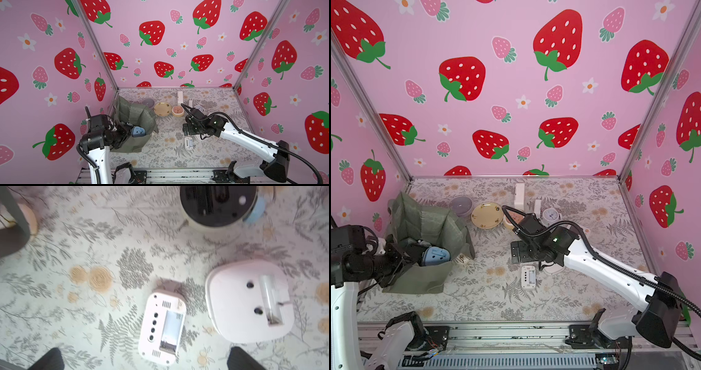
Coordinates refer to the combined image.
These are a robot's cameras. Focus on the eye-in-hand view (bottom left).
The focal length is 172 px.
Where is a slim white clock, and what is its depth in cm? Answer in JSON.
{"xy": [162, 328], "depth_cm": 23.6}
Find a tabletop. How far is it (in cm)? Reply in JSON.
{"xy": [89, 259], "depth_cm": 28.5}
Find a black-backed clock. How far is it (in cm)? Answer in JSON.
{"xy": [217, 191], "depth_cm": 20.1}
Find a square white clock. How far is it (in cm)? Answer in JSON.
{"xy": [248, 301], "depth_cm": 20.7}
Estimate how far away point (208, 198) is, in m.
0.203
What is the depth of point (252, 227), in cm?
24.2
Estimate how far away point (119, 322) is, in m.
0.276
